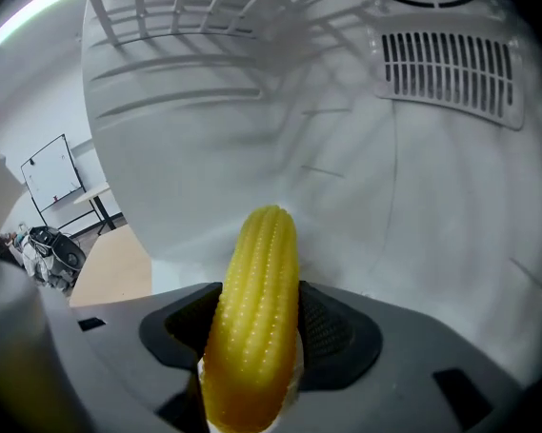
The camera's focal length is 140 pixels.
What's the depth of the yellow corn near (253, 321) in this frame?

around 70 mm

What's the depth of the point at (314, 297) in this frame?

around 73 mm

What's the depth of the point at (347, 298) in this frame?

around 66 mm

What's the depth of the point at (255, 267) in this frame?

around 91 mm

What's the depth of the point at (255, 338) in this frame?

around 63 mm

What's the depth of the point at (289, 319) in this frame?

around 76 mm

